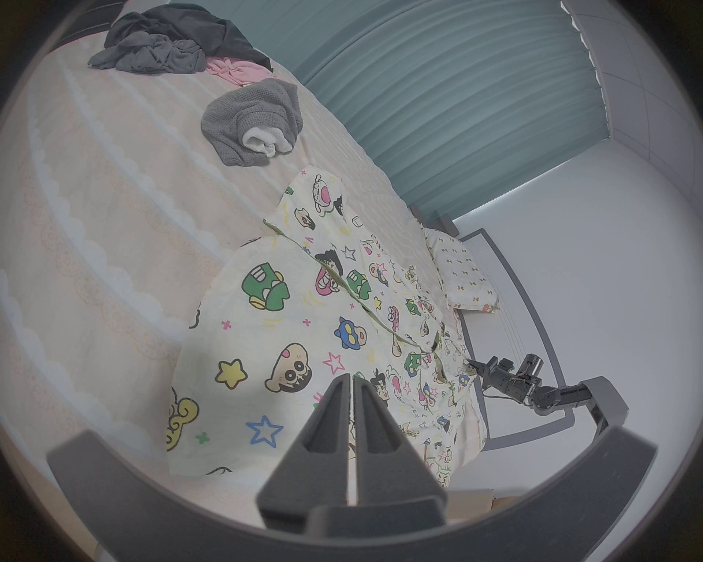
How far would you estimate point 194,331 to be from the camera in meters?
0.11

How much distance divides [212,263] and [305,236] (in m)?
0.12

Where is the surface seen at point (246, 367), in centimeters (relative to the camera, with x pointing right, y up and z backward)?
(-7.8, -6.4, -12.5)

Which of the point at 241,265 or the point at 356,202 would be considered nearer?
the point at 241,265

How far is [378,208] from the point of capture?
2.034ft

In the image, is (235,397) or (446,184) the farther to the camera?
(446,184)

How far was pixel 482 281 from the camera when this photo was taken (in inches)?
41.33

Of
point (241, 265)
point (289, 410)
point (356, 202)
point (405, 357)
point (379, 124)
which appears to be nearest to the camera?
point (289, 410)

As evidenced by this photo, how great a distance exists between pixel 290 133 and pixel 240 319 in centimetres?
32.2

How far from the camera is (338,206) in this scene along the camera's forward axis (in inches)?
12.36

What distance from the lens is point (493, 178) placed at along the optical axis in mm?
1312

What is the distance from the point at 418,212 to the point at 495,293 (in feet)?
3.36

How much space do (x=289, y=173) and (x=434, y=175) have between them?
1.57 m

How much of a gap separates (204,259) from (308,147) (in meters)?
0.37

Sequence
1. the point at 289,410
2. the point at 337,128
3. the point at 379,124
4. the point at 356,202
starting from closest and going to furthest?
the point at 289,410 < the point at 356,202 < the point at 337,128 < the point at 379,124

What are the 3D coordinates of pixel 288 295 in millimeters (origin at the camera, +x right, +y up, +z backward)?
(-61, -14, -183)

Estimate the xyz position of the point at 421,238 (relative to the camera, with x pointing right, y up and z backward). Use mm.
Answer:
(440, 264, -1113)

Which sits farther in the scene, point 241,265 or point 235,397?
point 241,265

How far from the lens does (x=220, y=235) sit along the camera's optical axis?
0.15 m

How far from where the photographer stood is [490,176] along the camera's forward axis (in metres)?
1.31

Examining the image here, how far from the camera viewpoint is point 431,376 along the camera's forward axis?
1.208ft

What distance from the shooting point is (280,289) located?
0.586ft

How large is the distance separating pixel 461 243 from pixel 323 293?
4.833 ft
